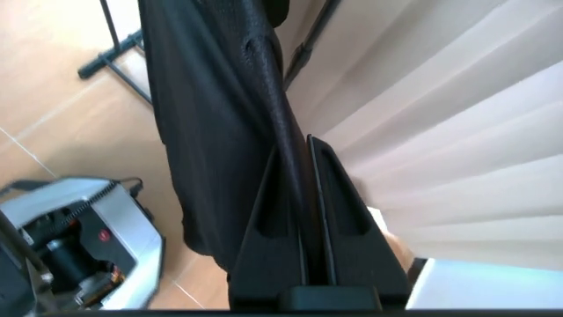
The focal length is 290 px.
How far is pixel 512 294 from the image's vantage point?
3.017ft

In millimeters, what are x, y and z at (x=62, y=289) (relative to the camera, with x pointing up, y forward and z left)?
(-375, 808, 628)

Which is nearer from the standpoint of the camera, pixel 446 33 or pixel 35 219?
pixel 446 33

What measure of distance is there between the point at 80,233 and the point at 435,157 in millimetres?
1089

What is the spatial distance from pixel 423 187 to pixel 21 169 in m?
1.402

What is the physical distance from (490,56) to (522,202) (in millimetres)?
442

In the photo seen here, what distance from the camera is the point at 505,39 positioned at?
0.522 m

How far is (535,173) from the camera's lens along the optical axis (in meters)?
0.667

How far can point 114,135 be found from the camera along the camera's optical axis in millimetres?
1106

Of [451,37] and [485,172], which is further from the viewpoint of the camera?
[485,172]

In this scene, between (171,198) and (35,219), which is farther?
(171,198)

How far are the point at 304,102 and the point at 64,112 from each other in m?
0.918

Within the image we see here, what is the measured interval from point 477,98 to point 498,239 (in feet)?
1.874

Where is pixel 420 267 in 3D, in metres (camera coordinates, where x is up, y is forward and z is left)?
(-0.518, 1.355, -0.670)

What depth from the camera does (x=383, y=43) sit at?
0.696 metres

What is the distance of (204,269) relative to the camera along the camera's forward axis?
111.6 centimetres

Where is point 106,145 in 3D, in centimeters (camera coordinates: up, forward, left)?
(5.2, 108.8, 67.0)

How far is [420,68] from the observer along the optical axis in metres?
0.664

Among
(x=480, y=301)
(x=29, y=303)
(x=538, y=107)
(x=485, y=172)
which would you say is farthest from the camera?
(x=480, y=301)

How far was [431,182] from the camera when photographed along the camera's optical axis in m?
0.936

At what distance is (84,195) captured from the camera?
0.824 meters

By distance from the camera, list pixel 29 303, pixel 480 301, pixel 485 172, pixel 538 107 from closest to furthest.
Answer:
pixel 29 303
pixel 538 107
pixel 485 172
pixel 480 301

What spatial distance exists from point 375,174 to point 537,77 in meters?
0.638
